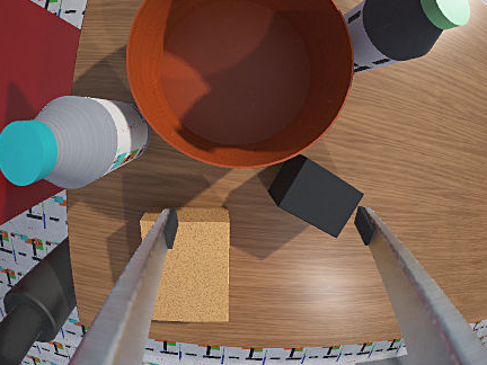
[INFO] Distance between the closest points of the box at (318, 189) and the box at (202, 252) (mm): 43
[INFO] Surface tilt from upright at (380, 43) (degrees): 1
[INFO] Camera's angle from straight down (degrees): 14
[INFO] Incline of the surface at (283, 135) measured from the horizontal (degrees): 82
